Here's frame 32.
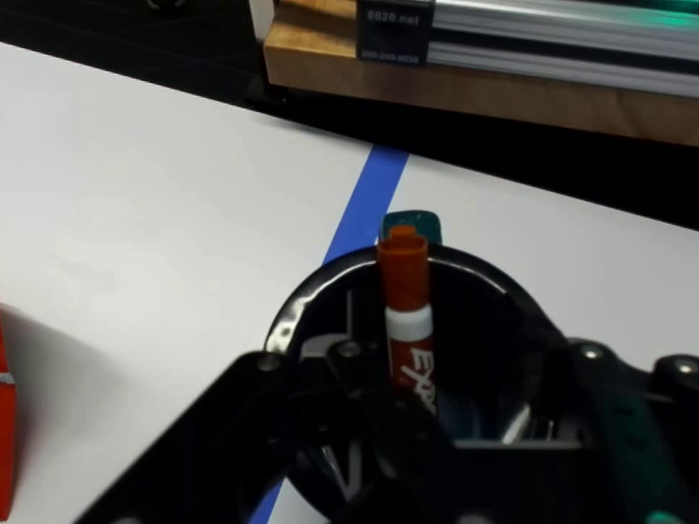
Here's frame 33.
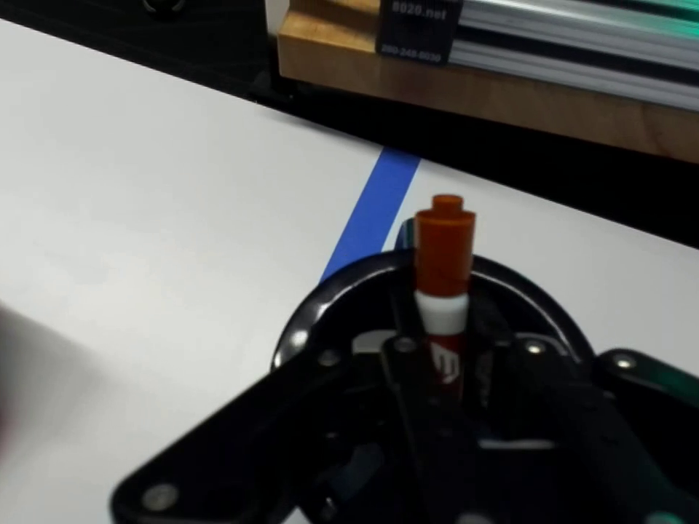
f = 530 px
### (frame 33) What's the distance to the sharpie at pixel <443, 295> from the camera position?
Roughly 161 mm.

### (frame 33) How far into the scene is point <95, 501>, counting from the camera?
Roughly 224 mm.

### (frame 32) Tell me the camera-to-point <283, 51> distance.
Roughly 302 mm.

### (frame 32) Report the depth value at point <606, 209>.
Roughly 315 mm.

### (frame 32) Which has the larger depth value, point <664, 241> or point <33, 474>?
Point <664, 241>.

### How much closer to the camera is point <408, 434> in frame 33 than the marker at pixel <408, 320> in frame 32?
102 mm.

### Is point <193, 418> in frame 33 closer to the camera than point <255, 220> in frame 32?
Yes.

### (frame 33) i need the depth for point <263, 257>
Roughly 284 mm.

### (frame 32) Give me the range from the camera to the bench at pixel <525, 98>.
Roughly 297 mm.

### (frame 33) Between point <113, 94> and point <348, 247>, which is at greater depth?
Point <113, 94>.

